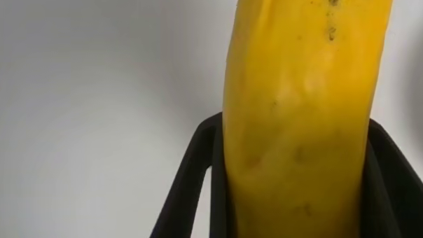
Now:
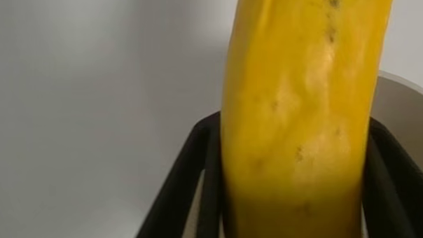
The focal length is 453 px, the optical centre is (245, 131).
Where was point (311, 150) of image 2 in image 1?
moved
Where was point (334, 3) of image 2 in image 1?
moved
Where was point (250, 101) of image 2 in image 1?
moved
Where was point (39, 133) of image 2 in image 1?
hidden
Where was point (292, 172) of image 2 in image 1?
moved
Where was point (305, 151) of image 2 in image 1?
moved
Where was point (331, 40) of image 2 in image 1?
moved
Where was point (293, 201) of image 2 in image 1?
moved
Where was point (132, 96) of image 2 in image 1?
[413, 16]
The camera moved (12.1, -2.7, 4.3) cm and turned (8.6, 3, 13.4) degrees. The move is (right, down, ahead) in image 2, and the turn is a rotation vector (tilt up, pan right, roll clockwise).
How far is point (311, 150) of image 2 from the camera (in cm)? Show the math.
Match in image 1: it moved, so can't triangulate
Estimated depth ≈ 9.2 cm
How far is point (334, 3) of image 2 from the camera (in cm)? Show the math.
Match in image 1: it moved, so can't triangulate
Estimated depth ≈ 8.6 cm
